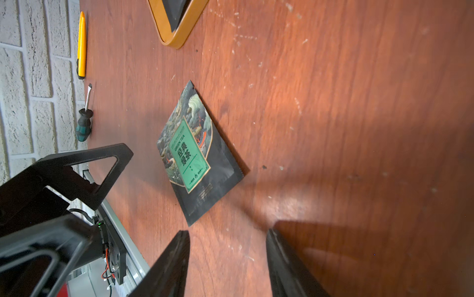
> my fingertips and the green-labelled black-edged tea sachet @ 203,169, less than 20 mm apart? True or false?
false
